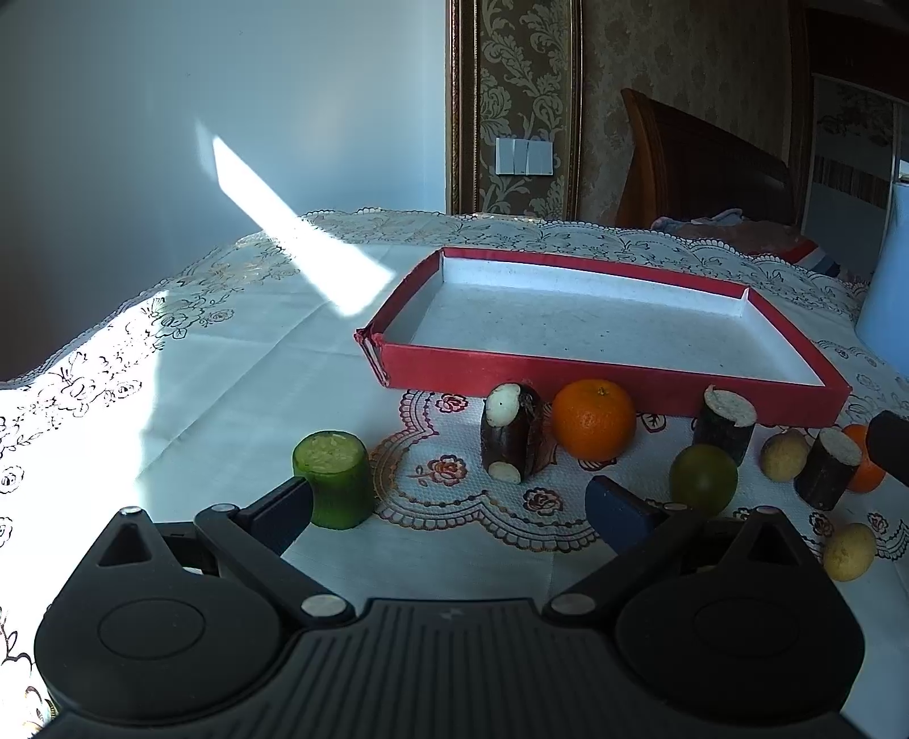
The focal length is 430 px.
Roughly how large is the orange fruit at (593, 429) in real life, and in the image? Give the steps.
True size ≈ 4.0 cm
Opposite edges: (593, 379), (593, 461)
Size in pixels = 461 - 379 = 82 px
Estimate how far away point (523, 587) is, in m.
0.143
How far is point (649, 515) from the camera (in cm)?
9.4
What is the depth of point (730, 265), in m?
0.524
